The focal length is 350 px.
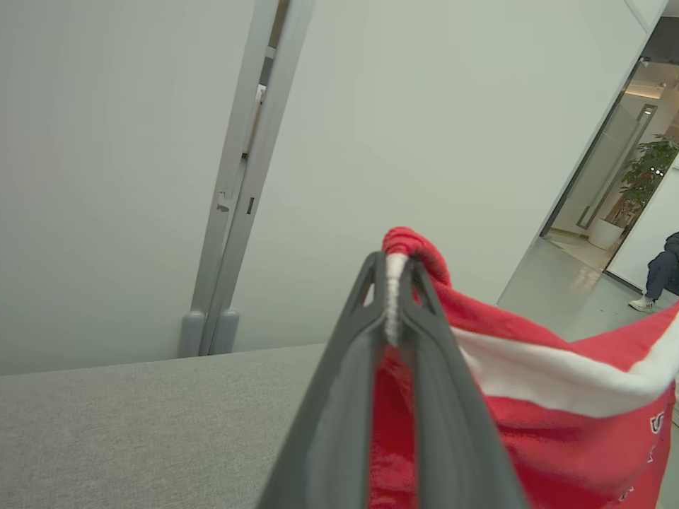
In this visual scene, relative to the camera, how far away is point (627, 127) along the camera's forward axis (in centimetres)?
341.3

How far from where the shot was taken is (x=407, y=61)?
64.7 centimetres

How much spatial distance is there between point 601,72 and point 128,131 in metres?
1.186

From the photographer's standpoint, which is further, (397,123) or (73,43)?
(397,123)

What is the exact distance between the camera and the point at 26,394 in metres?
0.366

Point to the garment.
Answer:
(565,423)

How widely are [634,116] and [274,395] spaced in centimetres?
477.1

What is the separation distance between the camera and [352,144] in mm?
690

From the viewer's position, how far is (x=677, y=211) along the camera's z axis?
9.808ft

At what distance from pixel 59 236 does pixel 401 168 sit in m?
0.630

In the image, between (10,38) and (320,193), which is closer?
(10,38)

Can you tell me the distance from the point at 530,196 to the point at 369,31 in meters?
0.730

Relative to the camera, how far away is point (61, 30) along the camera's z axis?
1.459 feet

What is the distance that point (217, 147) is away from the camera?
59.4 cm

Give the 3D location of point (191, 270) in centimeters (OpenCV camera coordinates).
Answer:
(-27.8, 2.8, 68.8)

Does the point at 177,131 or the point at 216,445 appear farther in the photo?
the point at 177,131

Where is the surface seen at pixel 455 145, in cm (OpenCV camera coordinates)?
(28.2, -26.6, 79.8)

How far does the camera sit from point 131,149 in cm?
54.6
